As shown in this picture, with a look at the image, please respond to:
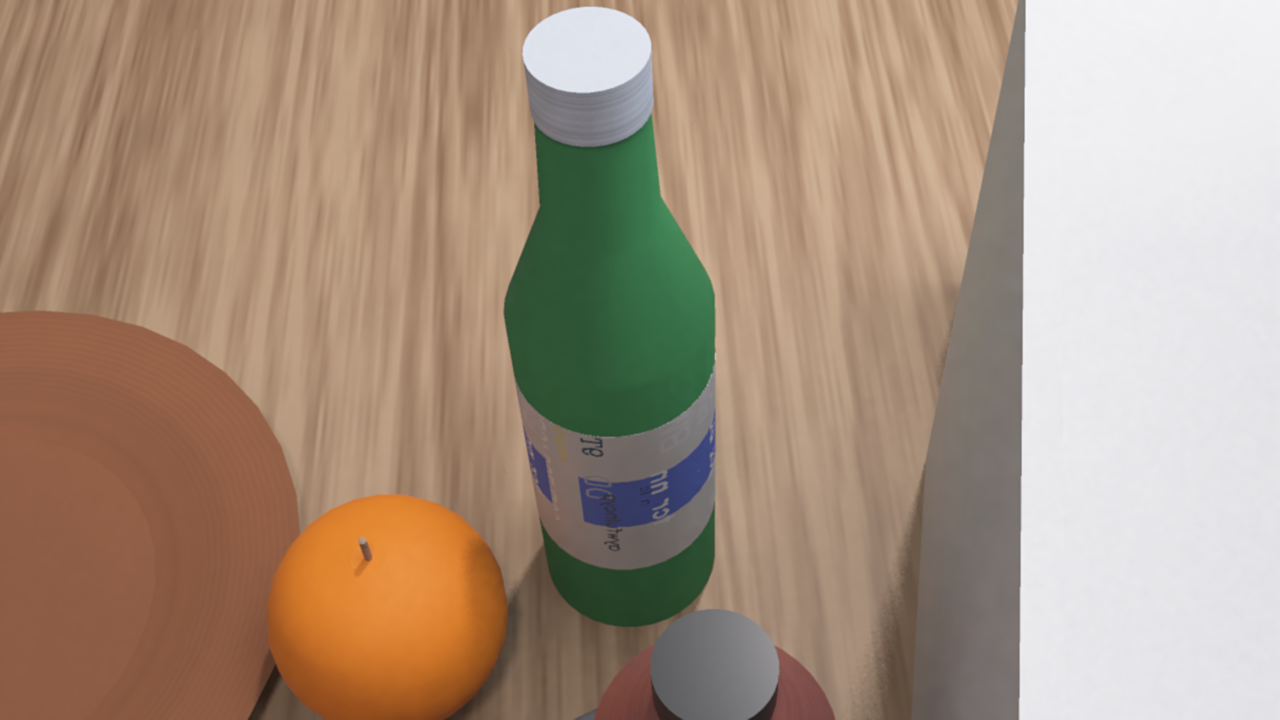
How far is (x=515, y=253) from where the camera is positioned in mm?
618

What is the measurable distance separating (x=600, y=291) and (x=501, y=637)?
141 millimetres

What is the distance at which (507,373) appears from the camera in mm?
580

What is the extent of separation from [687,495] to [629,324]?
87mm

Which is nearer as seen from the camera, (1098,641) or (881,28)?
(1098,641)

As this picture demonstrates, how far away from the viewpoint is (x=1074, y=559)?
0.27 meters

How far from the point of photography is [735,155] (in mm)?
648

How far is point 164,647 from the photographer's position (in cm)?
50.5

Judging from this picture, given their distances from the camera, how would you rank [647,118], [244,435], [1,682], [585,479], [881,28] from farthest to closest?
1. [881,28]
2. [244,435]
3. [1,682]
4. [585,479]
5. [647,118]

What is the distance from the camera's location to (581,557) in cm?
48.0

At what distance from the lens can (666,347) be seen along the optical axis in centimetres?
40.0

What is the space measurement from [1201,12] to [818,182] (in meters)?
0.28

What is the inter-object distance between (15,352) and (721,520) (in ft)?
0.93

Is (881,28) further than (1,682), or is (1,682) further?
(881,28)

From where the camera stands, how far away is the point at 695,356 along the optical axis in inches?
16.14

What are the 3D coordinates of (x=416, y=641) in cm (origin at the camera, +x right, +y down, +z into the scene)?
(-6.7, 8.4, 44.4)

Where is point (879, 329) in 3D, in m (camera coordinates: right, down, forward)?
(0.094, -0.012, 0.586)
